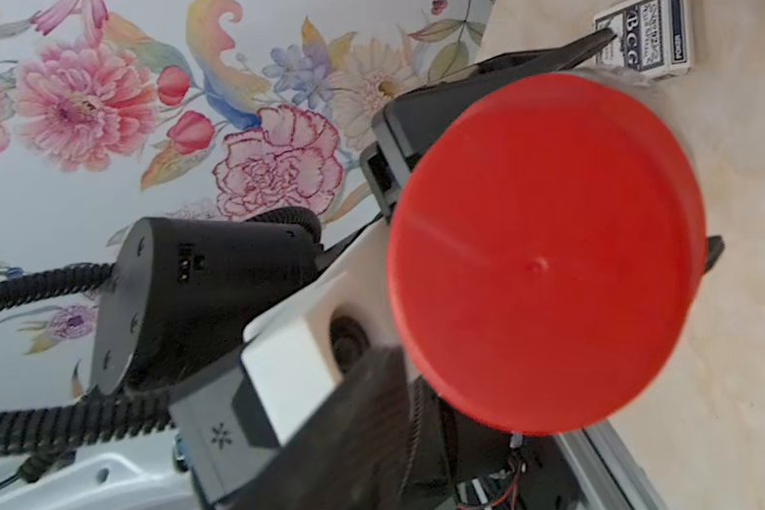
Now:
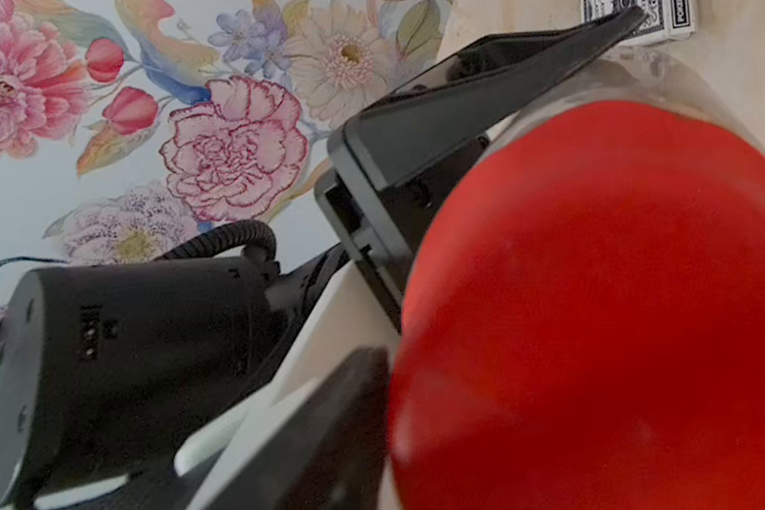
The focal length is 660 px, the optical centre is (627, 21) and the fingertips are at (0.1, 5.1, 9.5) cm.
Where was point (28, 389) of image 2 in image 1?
[139, 301]
